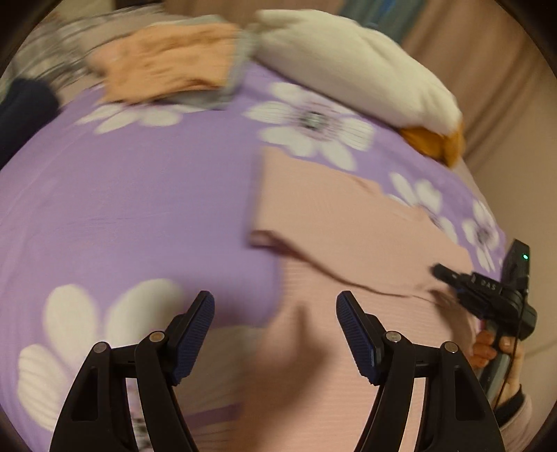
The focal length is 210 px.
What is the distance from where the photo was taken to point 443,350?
0.199ft

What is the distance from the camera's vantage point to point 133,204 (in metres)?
0.18

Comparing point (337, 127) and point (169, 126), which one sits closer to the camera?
point (169, 126)

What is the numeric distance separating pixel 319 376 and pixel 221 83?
16.63 inches

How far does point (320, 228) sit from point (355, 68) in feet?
1.05

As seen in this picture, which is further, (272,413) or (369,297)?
(369,297)

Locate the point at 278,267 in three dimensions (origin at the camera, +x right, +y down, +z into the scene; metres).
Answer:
(0.000, 0.027, 0.202)

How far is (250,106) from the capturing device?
360 mm

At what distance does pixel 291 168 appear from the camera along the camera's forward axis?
27.9 cm

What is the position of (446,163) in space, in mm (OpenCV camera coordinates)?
(491, -221, 454)

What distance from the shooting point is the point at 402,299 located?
0.22 metres

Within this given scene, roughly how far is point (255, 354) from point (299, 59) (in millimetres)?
467

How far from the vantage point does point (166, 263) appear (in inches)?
6.63

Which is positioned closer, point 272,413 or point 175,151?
point 272,413

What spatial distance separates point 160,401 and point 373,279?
0.23m

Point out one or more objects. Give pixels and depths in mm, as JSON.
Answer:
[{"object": "purple flowered sheet", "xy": [139, 209], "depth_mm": 185}]

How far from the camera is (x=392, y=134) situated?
382mm

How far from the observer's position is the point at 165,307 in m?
0.15
